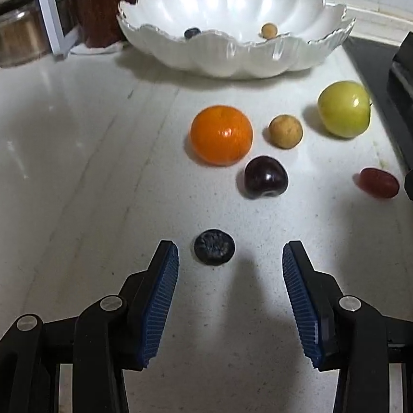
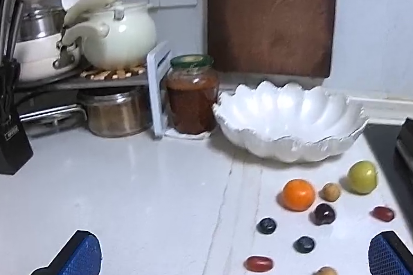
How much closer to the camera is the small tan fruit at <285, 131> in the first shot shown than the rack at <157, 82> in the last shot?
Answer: 349 millimetres
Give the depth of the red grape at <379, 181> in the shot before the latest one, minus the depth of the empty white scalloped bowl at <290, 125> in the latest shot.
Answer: -473 millimetres
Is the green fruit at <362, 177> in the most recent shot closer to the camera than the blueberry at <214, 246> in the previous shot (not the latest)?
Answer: No
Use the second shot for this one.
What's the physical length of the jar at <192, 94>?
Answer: 155 millimetres
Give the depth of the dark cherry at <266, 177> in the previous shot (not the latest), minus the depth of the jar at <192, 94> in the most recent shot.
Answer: -410 millimetres
